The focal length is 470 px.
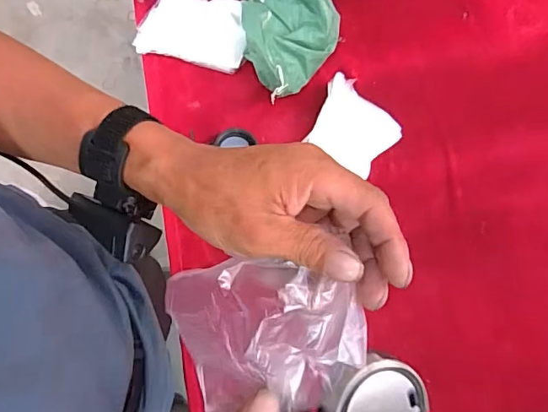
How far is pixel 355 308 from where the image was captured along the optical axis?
284 mm

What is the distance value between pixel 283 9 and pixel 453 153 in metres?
0.364

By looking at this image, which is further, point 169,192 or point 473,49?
point 473,49

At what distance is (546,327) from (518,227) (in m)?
0.150

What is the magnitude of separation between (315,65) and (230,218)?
1.831ft

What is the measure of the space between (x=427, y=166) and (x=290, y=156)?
1.902 ft

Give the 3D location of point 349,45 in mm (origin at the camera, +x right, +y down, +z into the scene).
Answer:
(132, -286, 834)

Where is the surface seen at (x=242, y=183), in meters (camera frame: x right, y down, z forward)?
(-0.018, -0.013, 0.257)

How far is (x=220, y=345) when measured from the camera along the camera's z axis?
0.963ft

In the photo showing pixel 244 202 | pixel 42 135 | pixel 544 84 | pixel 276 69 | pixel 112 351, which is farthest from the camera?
pixel 544 84

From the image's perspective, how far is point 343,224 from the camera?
0.946 ft

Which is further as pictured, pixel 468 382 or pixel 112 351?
pixel 468 382

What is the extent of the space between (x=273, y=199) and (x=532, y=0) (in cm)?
89.2

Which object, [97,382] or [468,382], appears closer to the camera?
[97,382]

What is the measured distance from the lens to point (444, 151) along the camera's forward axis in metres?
0.796

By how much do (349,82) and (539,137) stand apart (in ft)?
1.077

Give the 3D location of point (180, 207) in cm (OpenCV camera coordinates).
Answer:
(-5.5, 0.0, 27.1)

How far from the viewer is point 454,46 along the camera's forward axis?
85.4 centimetres

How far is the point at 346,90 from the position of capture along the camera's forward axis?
0.763m

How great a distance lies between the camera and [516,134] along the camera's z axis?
0.807 meters

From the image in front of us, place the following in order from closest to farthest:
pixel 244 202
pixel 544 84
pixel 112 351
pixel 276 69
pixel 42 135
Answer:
1. pixel 244 202
2. pixel 42 135
3. pixel 112 351
4. pixel 276 69
5. pixel 544 84

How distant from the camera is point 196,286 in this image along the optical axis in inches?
11.81

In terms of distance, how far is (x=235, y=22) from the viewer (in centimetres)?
78.6
